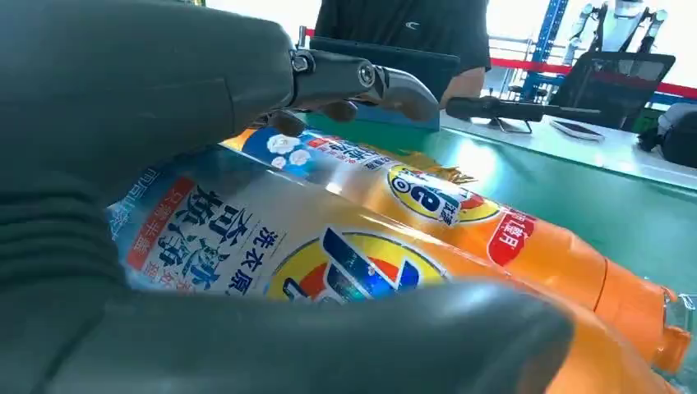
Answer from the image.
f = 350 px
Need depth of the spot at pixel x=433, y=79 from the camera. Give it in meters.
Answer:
0.638
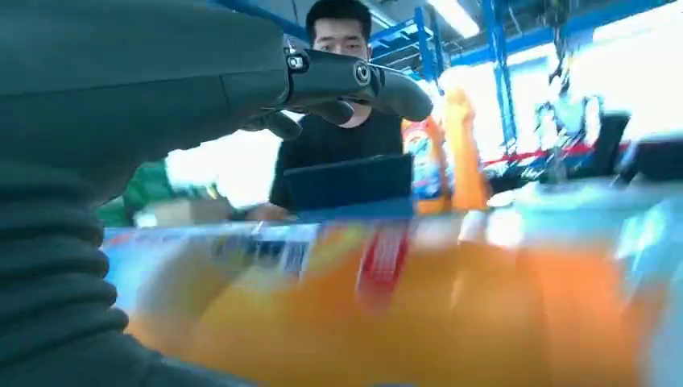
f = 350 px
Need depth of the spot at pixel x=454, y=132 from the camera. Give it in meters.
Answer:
0.754
